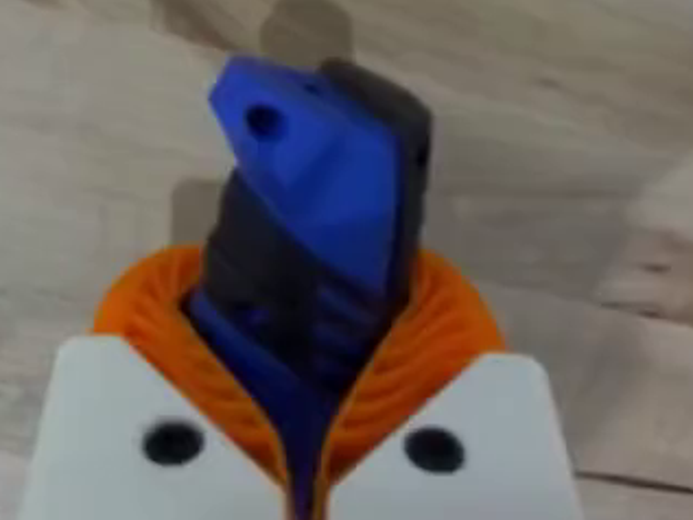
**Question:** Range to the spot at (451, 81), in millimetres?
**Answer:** ~216 millimetres

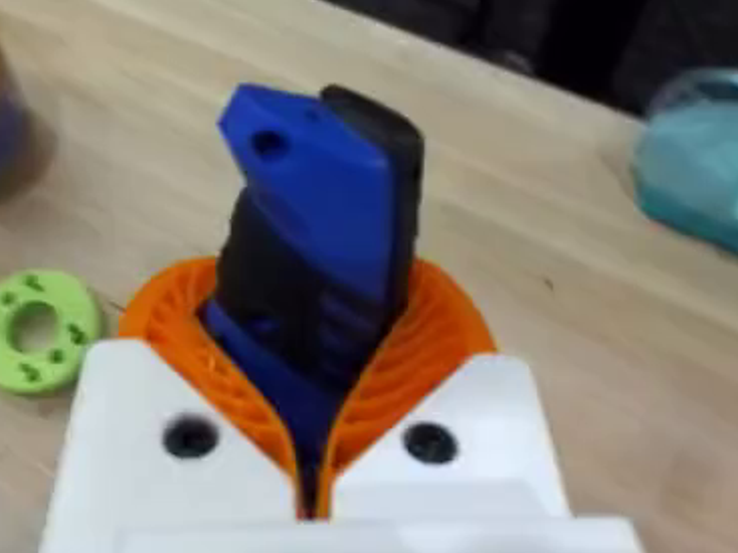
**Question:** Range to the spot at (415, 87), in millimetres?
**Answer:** ~636 millimetres

